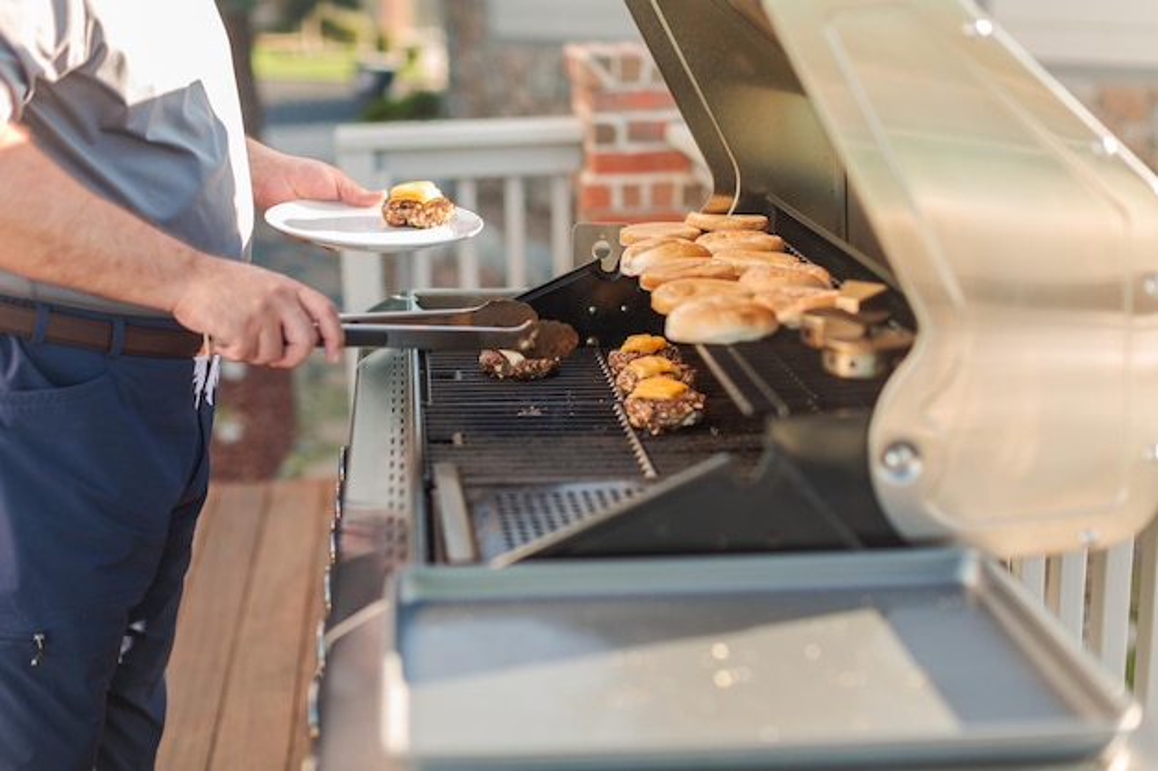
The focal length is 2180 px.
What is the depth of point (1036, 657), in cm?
185.4
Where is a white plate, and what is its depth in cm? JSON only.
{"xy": [365, 228], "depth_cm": 270.7}
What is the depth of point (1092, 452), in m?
2.036
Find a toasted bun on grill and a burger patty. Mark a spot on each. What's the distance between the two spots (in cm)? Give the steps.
Toasted bun on grill: at (720, 320), depth ≈ 221.6 cm
Burger patty: at (665, 413), depth ≈ 234.8 cm
Offset across the image ≈ 10.9 cm
Depth offset = 234.8 - 221.6 = 13.2 cm
Distance = sqrt(offset across the image^2 + depth offset^2) = sqrt(10.9^2 + 13.2^2) = 17.1 cm
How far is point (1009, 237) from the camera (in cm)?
196.4
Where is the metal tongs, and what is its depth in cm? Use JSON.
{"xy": [463, 330], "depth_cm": 231.7}
